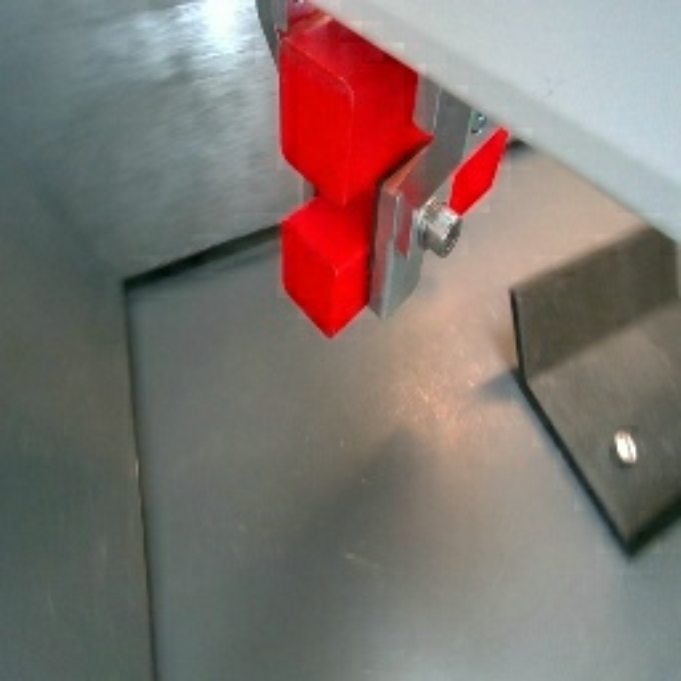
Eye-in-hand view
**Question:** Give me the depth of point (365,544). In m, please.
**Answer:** 0.20 m.

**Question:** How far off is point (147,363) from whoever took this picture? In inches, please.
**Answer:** 10 in.

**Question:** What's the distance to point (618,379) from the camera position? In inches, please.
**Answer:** 9 in.

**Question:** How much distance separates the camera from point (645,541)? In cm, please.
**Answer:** 19 cm.

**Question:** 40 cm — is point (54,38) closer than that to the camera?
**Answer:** Yep.

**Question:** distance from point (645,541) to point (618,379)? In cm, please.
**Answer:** 7 cm.

